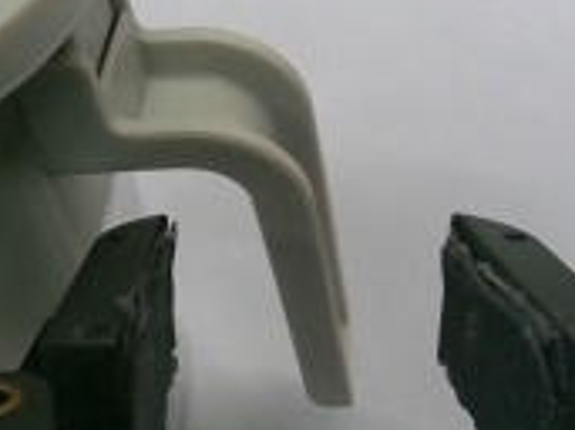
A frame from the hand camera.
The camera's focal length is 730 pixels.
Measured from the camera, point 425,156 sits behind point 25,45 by 14 cm.
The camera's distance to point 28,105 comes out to 9 cm.
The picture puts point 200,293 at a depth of 19 cm.
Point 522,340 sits 8 cm from the camera.
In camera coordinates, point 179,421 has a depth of 16 cm.
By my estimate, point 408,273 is 19 cm from the camera.
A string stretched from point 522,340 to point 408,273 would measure 11 cm.
